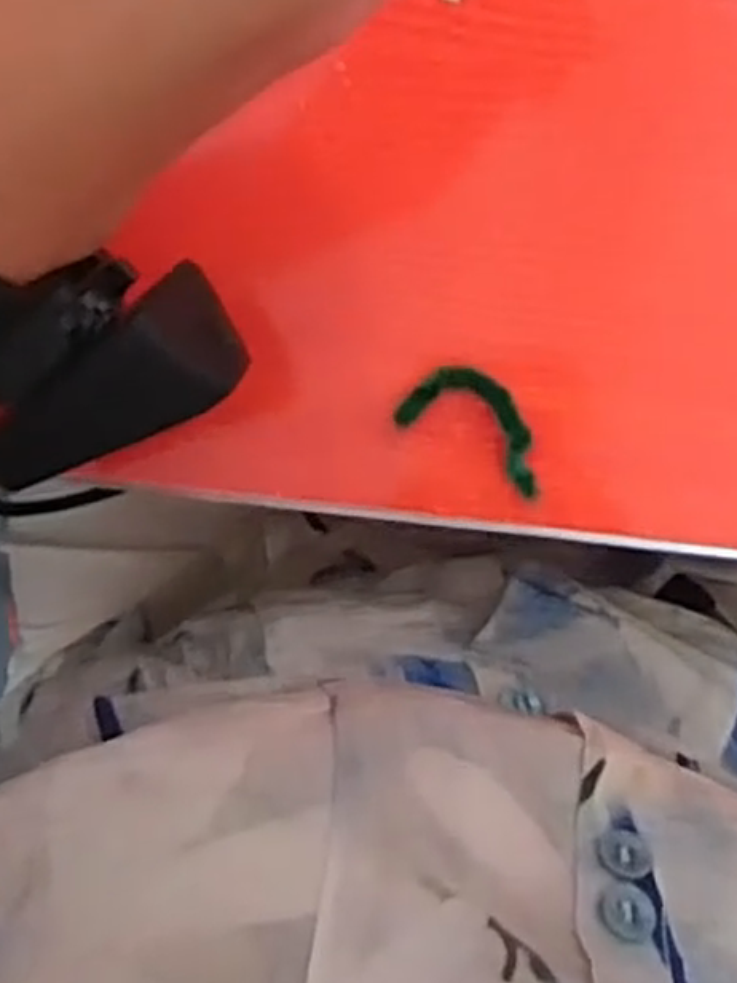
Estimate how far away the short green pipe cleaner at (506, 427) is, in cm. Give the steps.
Edges: (394, 409), (540, 491)
Real span ≈ 4.6 cm
Span in the image = √((540 - 394)² + (491 - 409)²) = 167 px
Focal length ≈ 1150 px
Distance = focal length · real span / span in the image = 1150 · 4.6 / 167 = 31.7 cm
